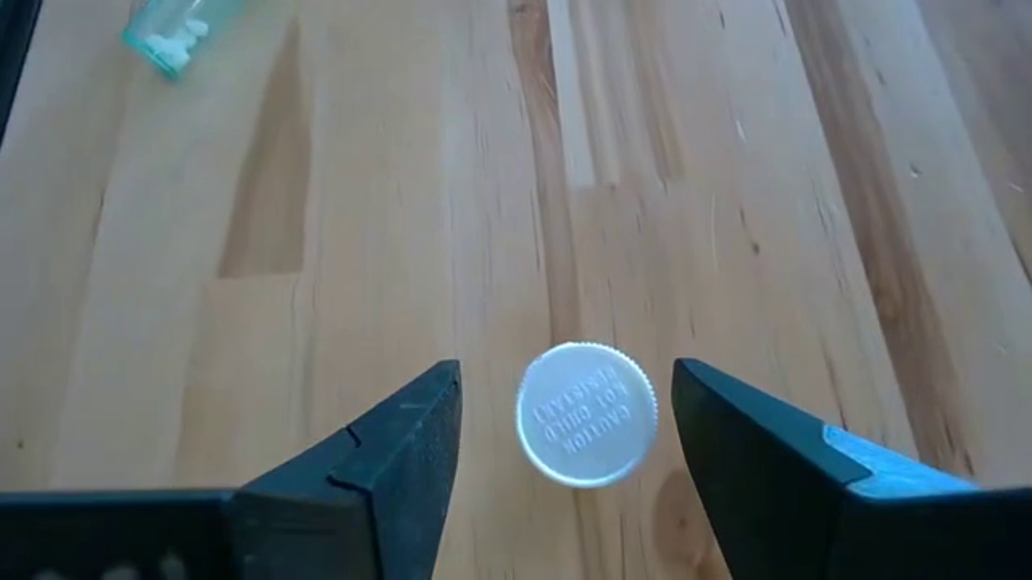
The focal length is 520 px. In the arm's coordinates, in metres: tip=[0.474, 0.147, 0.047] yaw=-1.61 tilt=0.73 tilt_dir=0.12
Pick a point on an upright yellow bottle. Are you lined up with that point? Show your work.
Upright yellow bottle: at (589, 414)
Spot straight below the gripper: (577, 378)
Error right in the image: about 0.003 m
Error up in the image: about -0.009 m
Image right, in the arm's axes = (cos(yaw), sin(yaw)) = (cos(-1.61), sin(-1.61)) = (-0.039, -0.999)
Image up, in the arm's axes = (-sin(yaw), cos(yaw)) = (0.999, -0.039)
Move = error right * image right + error up * image up = 0.003 * (-0.039, -0.999) + (-0.009) * (0.999, -0.039) = (-0.009, -0.003) m
Goal = tip + move = (0.474, 0.147) + (-0.009, -0.003) = (0.465, 0.144) m
Length of the move = sqrt((-0.009)^2 + (-0.003)^2) = 0.009 m
Lined up (within 0.02 m)? 0.009 < 0.02, so yes
